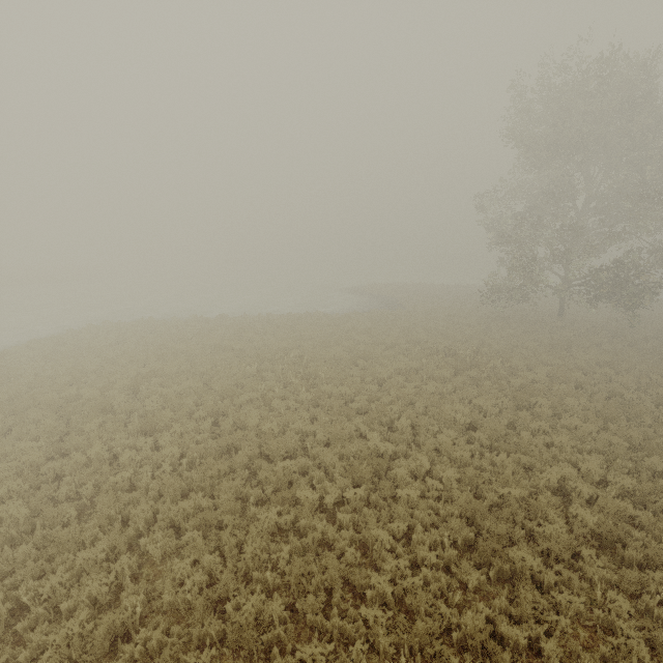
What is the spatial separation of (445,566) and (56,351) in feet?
71.8

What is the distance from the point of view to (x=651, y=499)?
27.2 feet

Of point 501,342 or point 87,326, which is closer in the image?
point 501,342

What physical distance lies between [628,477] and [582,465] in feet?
3.13

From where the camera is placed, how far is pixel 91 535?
7.29 m

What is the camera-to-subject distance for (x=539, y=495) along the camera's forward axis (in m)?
8.55

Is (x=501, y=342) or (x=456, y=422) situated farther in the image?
(x=501, y=342)

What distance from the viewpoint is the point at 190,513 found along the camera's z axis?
8.05 m

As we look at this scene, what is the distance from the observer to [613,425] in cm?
1187

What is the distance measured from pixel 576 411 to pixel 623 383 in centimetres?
443

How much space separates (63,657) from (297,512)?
4.41 m

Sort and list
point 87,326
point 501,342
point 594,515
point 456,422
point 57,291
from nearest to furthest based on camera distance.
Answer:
point 594,515 < point 456,422 < point 501,342 < point 87,326 < point 57,291

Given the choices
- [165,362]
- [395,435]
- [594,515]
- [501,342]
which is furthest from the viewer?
[501,342]

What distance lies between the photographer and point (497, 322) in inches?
1015

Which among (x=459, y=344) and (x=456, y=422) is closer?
(x=456, y=422)

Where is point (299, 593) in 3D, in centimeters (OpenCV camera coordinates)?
(-59, 492, 623)

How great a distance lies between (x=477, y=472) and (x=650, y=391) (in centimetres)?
1115

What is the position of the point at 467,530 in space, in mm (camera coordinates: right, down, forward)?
(3021, 4422, 7352)

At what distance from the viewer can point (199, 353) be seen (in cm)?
1831

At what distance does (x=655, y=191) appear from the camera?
1920 cm

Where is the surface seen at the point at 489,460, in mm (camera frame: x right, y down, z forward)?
(4699, 3836, 9859)

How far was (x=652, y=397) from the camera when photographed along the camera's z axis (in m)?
13.8
